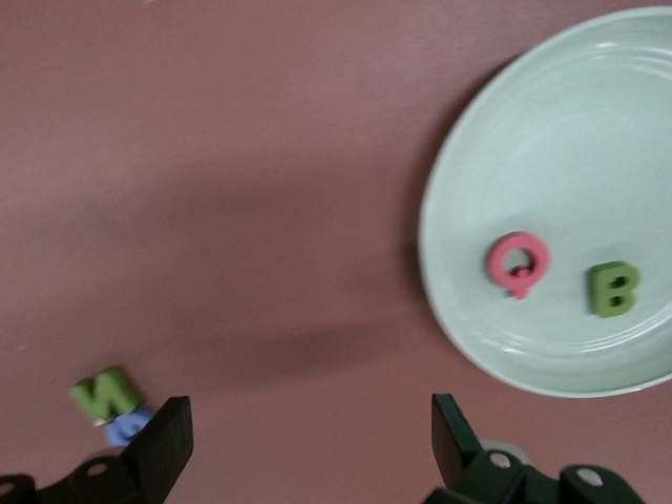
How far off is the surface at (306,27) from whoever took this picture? 7.8 inches
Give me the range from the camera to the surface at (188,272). 9.3 inches
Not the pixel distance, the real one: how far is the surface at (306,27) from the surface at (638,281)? 9.2 inches
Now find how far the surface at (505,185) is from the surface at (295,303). 5.3 inches
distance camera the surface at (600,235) 8.9 inches
